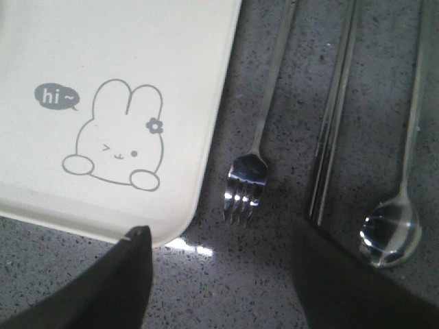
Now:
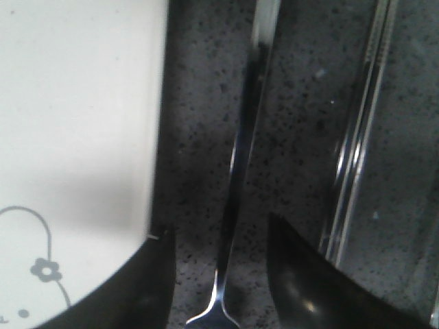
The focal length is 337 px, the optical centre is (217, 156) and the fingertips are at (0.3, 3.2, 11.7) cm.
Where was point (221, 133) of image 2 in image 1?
[265, 58]
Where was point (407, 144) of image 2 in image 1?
[375, 74]
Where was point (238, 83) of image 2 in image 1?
[276, 30]
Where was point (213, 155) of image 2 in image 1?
[259, 70]
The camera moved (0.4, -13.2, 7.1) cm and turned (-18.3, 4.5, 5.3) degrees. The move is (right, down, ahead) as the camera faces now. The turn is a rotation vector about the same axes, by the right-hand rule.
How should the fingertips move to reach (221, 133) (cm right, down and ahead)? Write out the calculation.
Same point in image 1: (265, 58)
Lens distortion: small
With the camera's turn undone = (265, 58) rotated by (18.3, -4.5, -5.3) degrees = (228, -78)
Parallax in y = -78 − 133 = -211 px
Pixels from centre = -78 − 156 = -234 px
Depth = (focal length × move down − pixels from centre × move ahead) / parallax = (337 × (-13.2) − (-234) × 7.1) / (-211) = (-4448.4 − (-1661.4)) / (-211) = -2787 / (-211) = 13.2 cm
Right of the camera = (x − centre x) × depth / focal length = (221 − 217) × 13.2 / 337 = 0.2 cm
Down from the camera = (y − centre y) × depth / focal length = (133 − 156) × 13.2 / 337 = -0.9 cm
From the fingertips = (right, down, depth) − fingertips = (0.2, -0.9, 13.2) − (0.3, 3.2, 11.7) = (-0.1, -4.1, 1.5) cm
Between the fingers? no
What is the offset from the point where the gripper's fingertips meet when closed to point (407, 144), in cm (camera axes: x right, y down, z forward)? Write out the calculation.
Same point in image 1: (375, 74)
Lens distortion: small
With the camera's turn undone = (375, 74) rotated by (18.3, -4.5, -5.3) degrees = (350, -65)
Parallax in y = -65 − 144 = -209 px
Pixels from centre = -65 − 156 = -221 px
Depth = (focal length × move down − pixels from centre × move ahead) / parallax = (337 × (-13.2) − (-221) × 7.1) / (-209) = (-4448.4 − (-1569.1)) / (-209) = -2879.3 / (-209) = 13.8 cm
Right of the camera = (x − centre x) × depth / focal length = (407 − 217) × 13.8 / 337 = 7.8 cm
Down from the camera = (y − centre y) × depth / focal length = (144 − 156) × 13.8 / 337 = -0.5 cm
From the fingertips = (right, down, depth) − fingertips = (7.8, -0.5, 13.8) − (0.3, 3.2, 11.7) = (7.5, -3.7, 2.1) cm
Between the fingers? no
